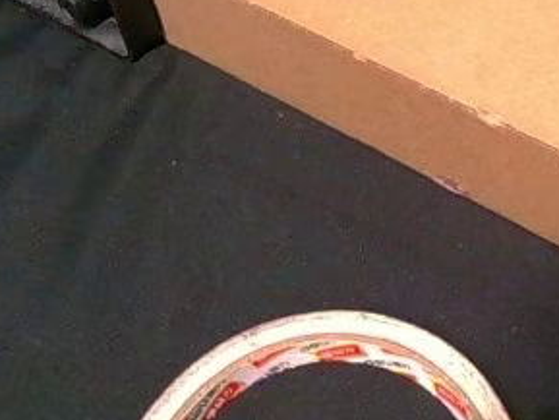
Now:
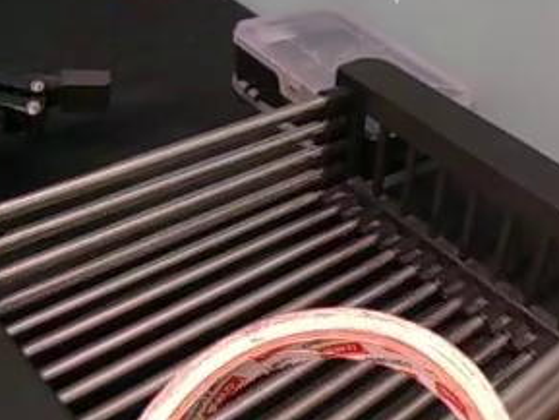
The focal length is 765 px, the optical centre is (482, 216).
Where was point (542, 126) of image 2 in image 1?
out of view
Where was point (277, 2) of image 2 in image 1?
out of view
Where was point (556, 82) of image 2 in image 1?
out of view
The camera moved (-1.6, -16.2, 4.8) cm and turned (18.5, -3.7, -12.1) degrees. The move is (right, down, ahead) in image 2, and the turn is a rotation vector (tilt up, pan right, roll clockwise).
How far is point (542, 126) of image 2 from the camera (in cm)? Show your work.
In image 1: out of view, so can't triangulate
Estimated depth ~ 48.3 cm
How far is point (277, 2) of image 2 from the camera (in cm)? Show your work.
In image 1: out of view, so can't triangulate
Estimated depth ~ 65.0 cm
